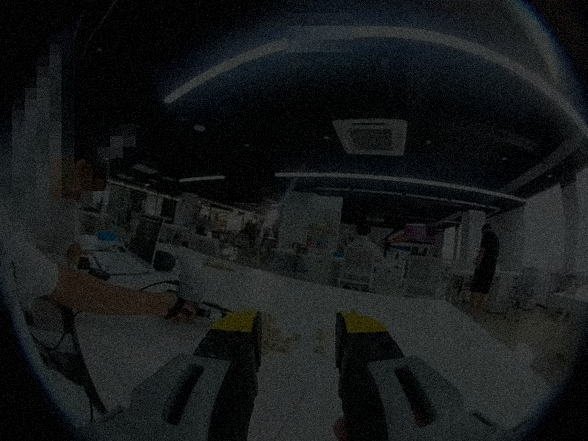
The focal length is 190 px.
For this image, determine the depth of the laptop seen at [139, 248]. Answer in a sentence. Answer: The camera is separated from the laptop seen at [139, 248] by 2 feet.
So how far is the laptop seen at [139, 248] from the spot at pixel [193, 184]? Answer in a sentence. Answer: The estimated distance from the spot at pixel [193, 184] to the laptop seen at [139, 248] is 16 feet.
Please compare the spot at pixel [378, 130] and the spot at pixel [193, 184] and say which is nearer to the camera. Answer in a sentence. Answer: Out of the spot at pixel [378, 130] and the spot at pixel [193, 184], closest to the camera is the spot at pixel [378, 130].
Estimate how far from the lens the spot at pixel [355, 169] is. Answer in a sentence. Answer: The camera sees the spot at pixel [355, 169] at a depth of 13 feet.
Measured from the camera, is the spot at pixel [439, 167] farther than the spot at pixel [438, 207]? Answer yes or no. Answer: no
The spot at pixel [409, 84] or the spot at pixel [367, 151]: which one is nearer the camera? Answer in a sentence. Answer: Comparing the spot at pixel [409, 84] with the spot at pixel [367, 151], the nearer to the camera is the spot at pixel [409, 84].
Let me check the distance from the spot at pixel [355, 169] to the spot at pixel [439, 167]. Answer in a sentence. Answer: In the real scene, the spot at pixel [355, 169] and the spot at pixel [439, 167] are separated by 6 feet, point to point.
